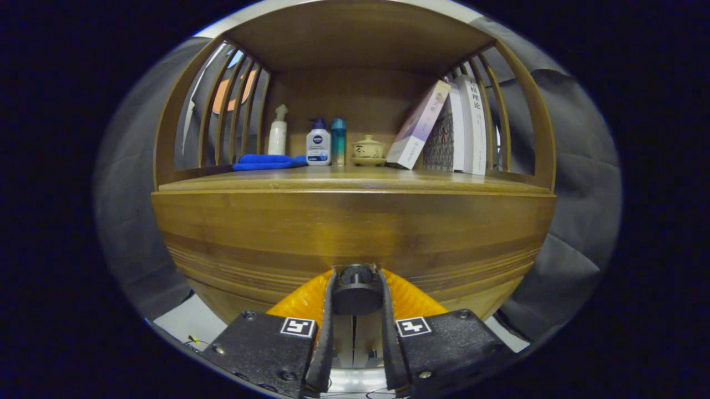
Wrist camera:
**Question:** The white pump bottle at [318, 144] vs the point at [355, 233]: is the first one farther from the camera? (yes/no)
**Answer:** Yes.

**Question:** What's the distance to the point at [355, 180] from the camera position in m? Number only.
**Answer:** 0.137

**Question:** Where along the depth axis is the pale box at [419, 124], counting from the camera in m? Number only.
**Answer:** 0.287

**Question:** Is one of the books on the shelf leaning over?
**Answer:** Yes, the leftmost one leans.

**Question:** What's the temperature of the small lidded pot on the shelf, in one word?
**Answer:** Unknown

**Question:** How far back from the lens is the folded blue cloth at [266, 162] in m? Number only.
**Answer:** 0.317

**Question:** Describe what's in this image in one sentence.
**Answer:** A fisheye view of a gripper with black and orange fingers in front of a wooden cabinet, whose open shelf holds a blue cloth, some bottles, a small lidded pot and a few books.

